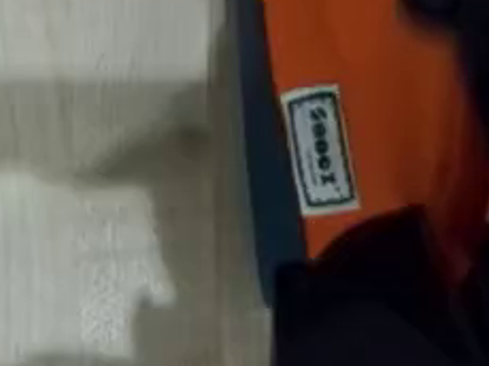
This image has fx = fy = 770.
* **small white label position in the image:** (317, 143)
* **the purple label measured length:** No purple label in this image
